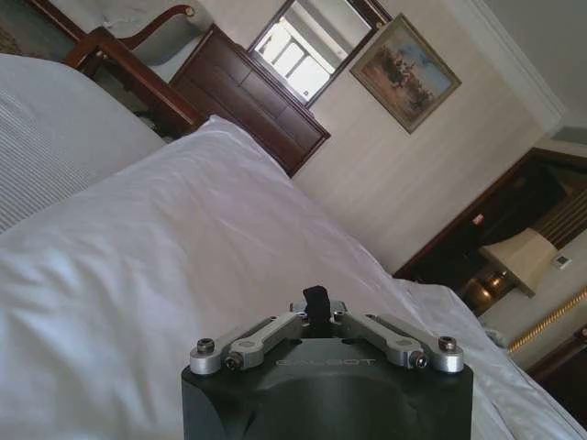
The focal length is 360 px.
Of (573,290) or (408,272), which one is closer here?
(573,290)

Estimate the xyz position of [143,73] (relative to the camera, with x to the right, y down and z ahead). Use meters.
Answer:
(-0.521, -0.522, 1.233)

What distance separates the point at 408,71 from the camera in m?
3.112

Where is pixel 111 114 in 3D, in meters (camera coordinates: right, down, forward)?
(-0.547, -0.333, 1.070)

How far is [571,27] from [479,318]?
2.099m

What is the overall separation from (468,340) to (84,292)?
1.293 meters

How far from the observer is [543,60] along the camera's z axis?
9.634 feet

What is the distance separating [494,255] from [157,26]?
2.580 meters

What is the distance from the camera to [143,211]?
430mm

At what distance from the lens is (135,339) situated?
28.5cm

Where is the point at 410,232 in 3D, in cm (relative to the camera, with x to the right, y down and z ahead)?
(114.8, 6.5, 362.2)

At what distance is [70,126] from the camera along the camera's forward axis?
826mm

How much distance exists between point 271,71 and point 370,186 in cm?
136.2

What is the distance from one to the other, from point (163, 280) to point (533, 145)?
393.3 cm

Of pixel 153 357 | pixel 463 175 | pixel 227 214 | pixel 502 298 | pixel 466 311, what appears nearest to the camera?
pixel 153 357

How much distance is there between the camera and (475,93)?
3209 mm

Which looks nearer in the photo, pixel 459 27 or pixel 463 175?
pixel 459 27

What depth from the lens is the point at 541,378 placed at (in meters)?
1.970

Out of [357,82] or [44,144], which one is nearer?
[44,144]

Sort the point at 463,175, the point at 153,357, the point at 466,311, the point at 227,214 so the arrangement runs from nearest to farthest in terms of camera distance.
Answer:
the point at 153,357 < the point at 227,214 < the point at 466,311 < the point at 463,175

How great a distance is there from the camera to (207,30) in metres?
2.526

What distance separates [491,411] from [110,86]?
3.065m

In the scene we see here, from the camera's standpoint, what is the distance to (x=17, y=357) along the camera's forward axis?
20.9cm
